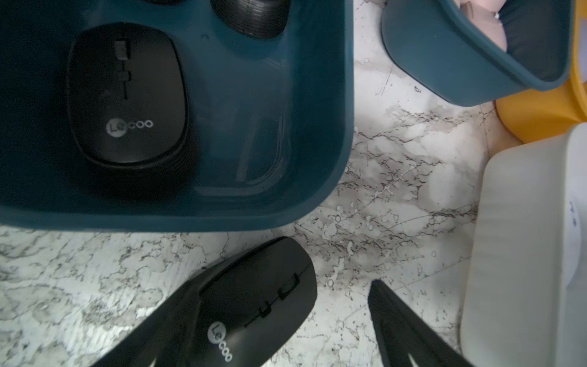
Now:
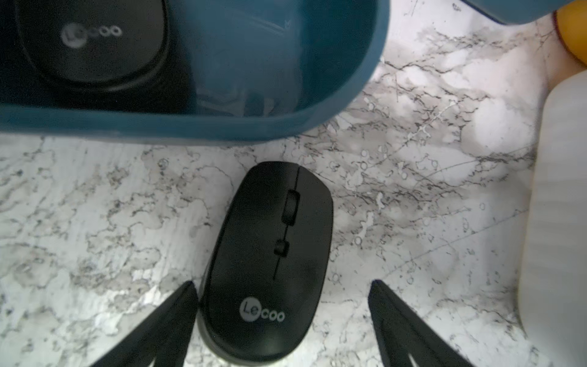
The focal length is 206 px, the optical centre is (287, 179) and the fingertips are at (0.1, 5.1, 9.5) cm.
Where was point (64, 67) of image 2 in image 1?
[105, 150]
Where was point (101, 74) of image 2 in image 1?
[133, 156]
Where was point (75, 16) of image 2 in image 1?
[119, 113]
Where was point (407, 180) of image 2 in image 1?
[373, 231]
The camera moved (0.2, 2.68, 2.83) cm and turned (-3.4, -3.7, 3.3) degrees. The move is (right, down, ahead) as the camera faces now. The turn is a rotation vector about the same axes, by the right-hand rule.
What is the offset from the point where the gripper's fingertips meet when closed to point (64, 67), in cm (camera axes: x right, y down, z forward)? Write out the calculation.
Same point in image 1: (105, 150)
Lens distortion: small
With the camera's turn undone = (105, 150) rotated by (3.4, 3.7, -3.3) degrees = (124, 149)
Shift in y = 149 - 67 = 82 px
Pixels from centre = 149 - 179 = -30 px
Depth = (focal length * move down - pixels from centre * move ahead) / shift = (206 * 2.68 - (-30) * 2.83) / 82 = (552.08 - (-84.9)) / 82 = 636.98 / 82 = 7.8 cm
Right of the camera ≈ -8.5 cm
Down from the camera ≈ -4.0 cm
From the fingertips = (right, down, depth) - fingertips = (-8.5, -4.0, 7.8) - (0.1, 5.1, 9.5) = (-8.6, -9.1, -1.7) cm
Between the fingers? no
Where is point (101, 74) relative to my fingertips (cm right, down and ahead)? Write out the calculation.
Same point in image 1: (133, 156)
Lens distortion: small
With the camera's turn undone = (133, 156) rotated by (3.4, 3.7, -3.3) degrees = (150, 153)
Shift in y = 153 - 74 = 79 px
Pixels from centre = 153 - 179 = -26 px
Depth = (focal length * move down - pixels from centre * move ahead) / shift = (206 * 2.68 - (-26) * 2.83) / 79 = (552.08 - (-73.58)) / 79 = 625.66 / 79 = 7.9 cm
Right of the camera ≈ -7.2 cm
Down from the camera ≈ -3.8 cm
From the fingertips = (right, down, depth) - fingertips = (-7.2, -3.8, 7.9) - (0.1, 5.1, 9.5) = (-7.3, -8.9, -1.6) cm
Between the fingers? no
